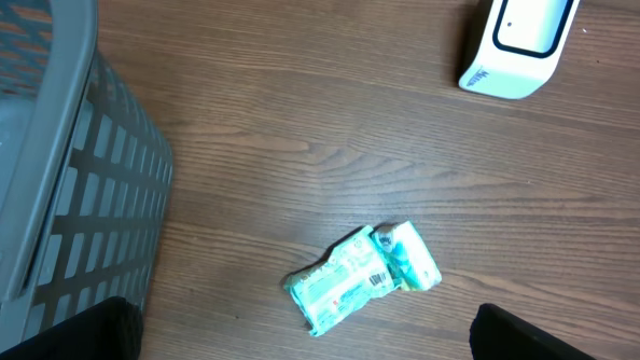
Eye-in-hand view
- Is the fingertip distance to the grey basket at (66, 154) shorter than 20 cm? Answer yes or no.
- Yes
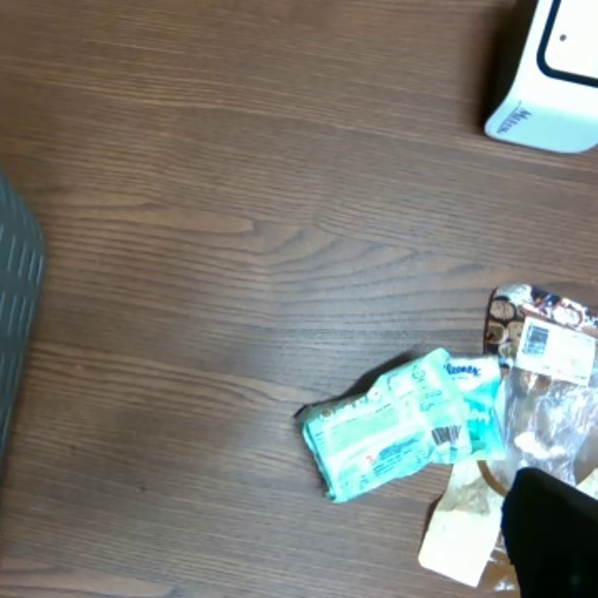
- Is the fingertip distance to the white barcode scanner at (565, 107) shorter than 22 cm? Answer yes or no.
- No
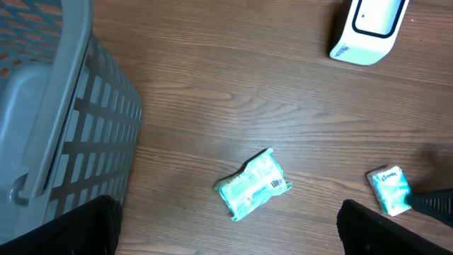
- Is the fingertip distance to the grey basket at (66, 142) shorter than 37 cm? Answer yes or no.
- Yes
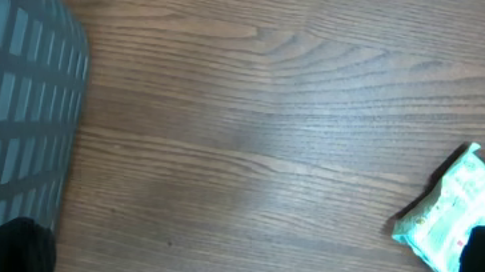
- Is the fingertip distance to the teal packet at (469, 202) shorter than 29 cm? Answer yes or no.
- No
